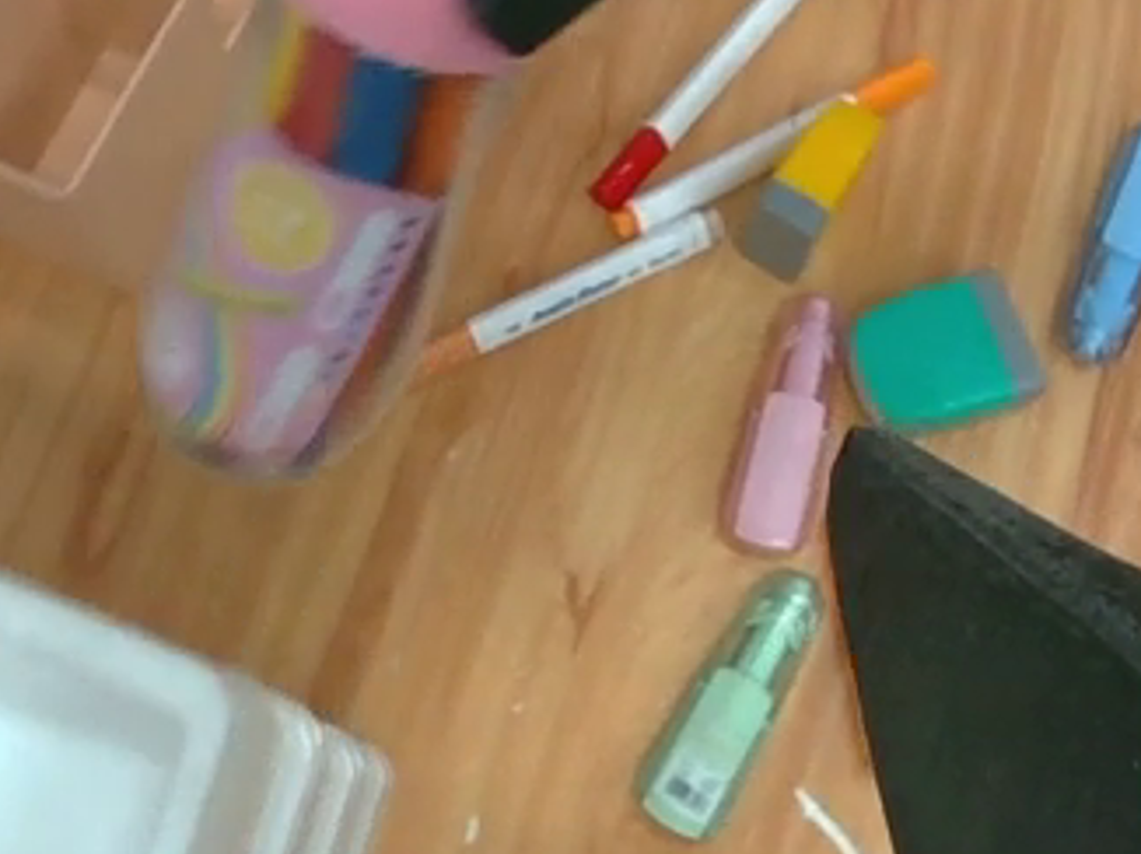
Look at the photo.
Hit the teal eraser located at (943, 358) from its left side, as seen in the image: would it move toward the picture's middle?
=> No
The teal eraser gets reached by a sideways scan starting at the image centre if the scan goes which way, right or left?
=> Right
